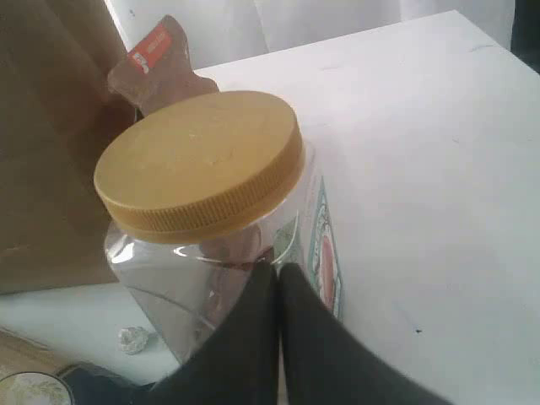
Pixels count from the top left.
in camera coordinates (x right, y down, z forward), what is the position of the brown-orange pouch? use centimeters.
Answer:
(-7.2, -7.7, 26.9)
Can you work out the 3D position of the tiny foil-wrapped ball relative to the camera? Please use x right, y down, z forward and give the numbers in centimeters.
Answer:
(-10.3, 11.8, 31.5)
